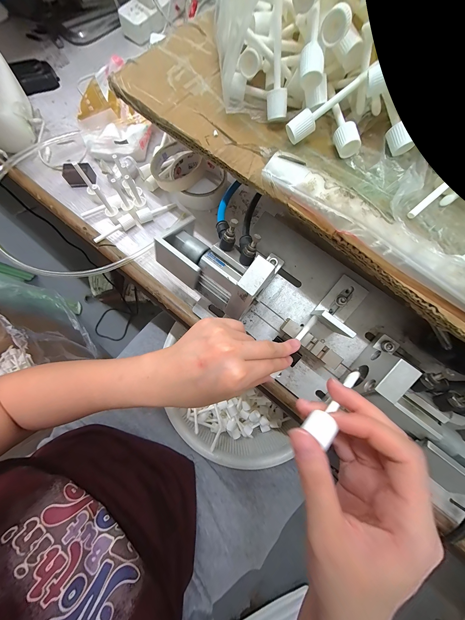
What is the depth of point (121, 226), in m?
0.325
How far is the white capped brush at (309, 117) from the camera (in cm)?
19.5
